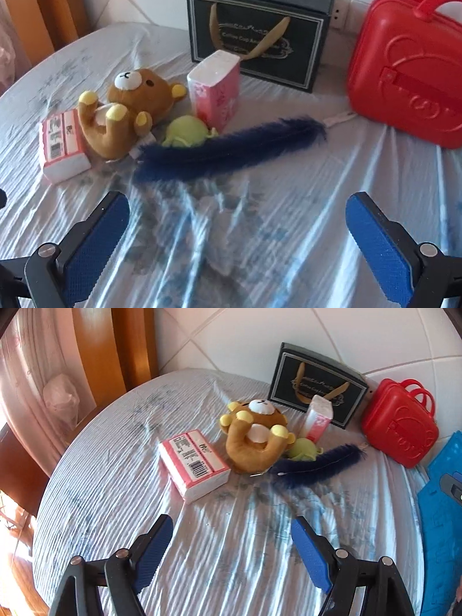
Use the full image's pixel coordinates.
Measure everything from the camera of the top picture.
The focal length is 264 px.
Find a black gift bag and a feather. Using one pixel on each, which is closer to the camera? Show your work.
Black gift bag: at (255, 29), depth ≈ 46.7 cm
Feather: at (230, 152), depth ≈ 40.6 cm
Depths: 40.6 < 46.7
Answer: feather
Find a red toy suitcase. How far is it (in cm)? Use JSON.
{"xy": [426, 77], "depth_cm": 34.6}
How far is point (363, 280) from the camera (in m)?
0.280
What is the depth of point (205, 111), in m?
0.405
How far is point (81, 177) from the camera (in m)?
0.376
